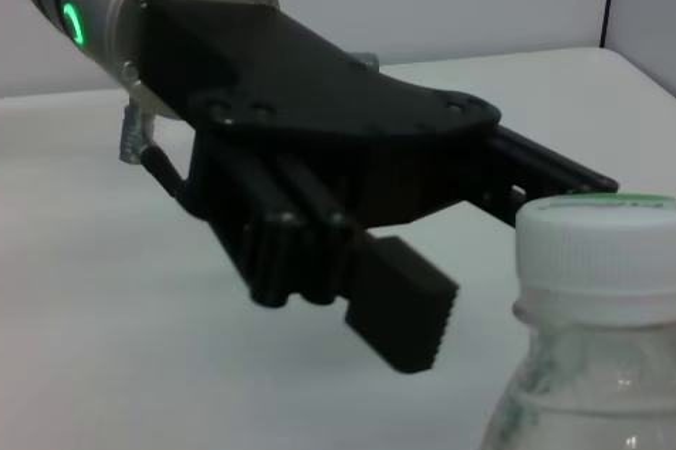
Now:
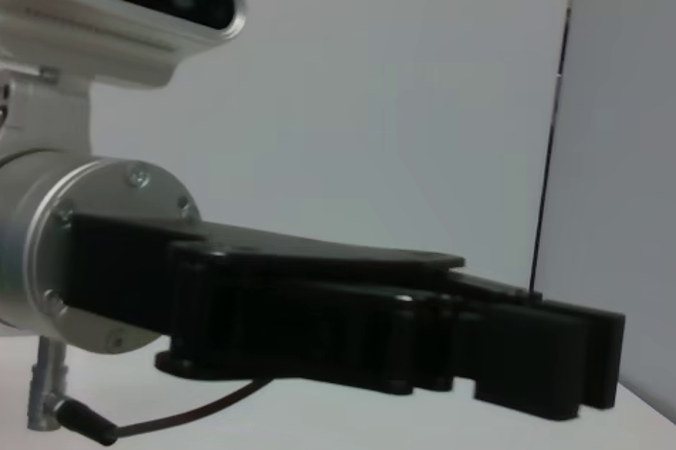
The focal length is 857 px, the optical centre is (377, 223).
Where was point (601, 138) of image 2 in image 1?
out of view
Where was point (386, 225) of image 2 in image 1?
out of view
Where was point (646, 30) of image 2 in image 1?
out of view
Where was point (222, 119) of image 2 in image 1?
out of view
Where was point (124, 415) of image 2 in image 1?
hidden
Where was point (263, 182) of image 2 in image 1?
out of view
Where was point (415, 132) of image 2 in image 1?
out of view
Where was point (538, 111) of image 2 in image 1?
out of view
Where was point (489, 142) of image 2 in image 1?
out of view
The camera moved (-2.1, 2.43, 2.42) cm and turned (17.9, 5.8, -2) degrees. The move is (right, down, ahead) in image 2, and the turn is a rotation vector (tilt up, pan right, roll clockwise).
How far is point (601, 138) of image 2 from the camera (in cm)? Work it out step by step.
Same point in image 1: out of view, so can't triangulate
Depth by eye ≈ 71.1 cm
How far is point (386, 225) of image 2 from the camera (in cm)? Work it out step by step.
Same point in image 1: out of view, so can't triangulate
Depth by eye ≈ 74.6 cm
